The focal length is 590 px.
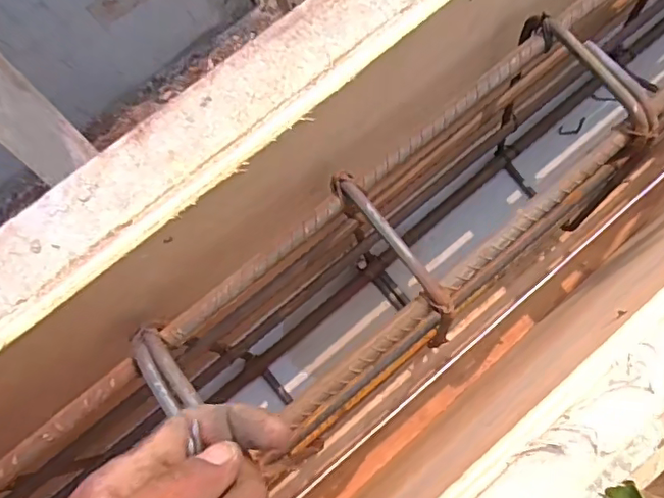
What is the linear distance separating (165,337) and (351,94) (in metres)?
0.17

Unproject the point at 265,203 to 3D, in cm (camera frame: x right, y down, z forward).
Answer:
(-3.8, -2.7, 36.3)

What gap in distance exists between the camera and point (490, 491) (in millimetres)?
257

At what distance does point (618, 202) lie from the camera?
56.9cm

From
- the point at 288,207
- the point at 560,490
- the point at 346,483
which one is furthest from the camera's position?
the point at 560,490

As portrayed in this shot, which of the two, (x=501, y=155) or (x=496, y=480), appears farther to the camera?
(x=501, y=155)

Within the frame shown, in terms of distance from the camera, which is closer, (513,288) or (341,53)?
(341,53)

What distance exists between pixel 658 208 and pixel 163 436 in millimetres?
530

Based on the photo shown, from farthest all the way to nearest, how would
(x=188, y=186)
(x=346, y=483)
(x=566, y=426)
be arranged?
(x=346, y=483) → (x=188, y=186) → (x=566, y=426)

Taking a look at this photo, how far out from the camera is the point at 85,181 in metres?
0.31

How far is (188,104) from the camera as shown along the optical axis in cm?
31.0

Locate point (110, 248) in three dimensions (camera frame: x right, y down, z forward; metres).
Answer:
(-0.103, 0.000, 0.303)

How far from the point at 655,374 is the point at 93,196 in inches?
11.13

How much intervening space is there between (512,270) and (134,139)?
39.4 cm

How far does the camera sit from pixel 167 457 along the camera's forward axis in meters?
0.24

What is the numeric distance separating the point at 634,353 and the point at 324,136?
202 mm

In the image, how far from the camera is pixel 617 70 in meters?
0.33

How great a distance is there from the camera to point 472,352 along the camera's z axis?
562mm

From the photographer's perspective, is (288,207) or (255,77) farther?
(288,207)

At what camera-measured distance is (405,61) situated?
33.2 cm

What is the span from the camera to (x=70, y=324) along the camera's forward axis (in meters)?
0.33

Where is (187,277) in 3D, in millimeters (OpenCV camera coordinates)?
(-85, 17, 375)

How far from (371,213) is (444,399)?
0.962 ft
